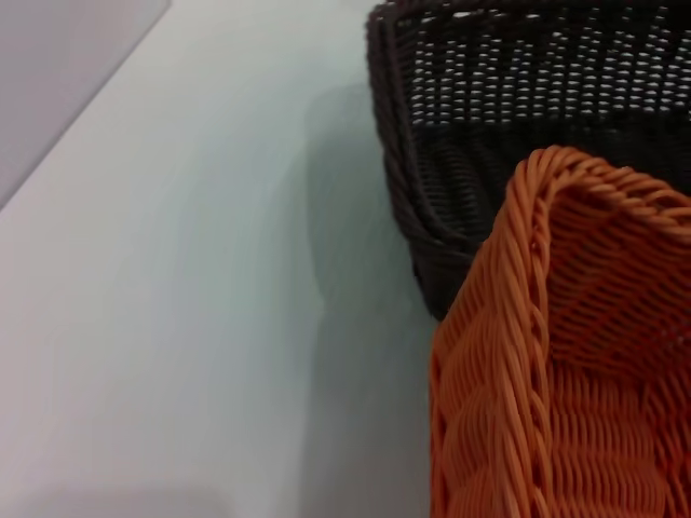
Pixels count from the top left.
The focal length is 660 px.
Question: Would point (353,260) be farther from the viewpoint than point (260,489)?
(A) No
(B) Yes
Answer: (B)

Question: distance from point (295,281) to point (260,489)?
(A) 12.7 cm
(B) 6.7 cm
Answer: (A)

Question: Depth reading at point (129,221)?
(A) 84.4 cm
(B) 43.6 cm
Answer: (B)

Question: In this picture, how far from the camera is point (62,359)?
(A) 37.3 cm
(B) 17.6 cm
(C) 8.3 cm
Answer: (A)

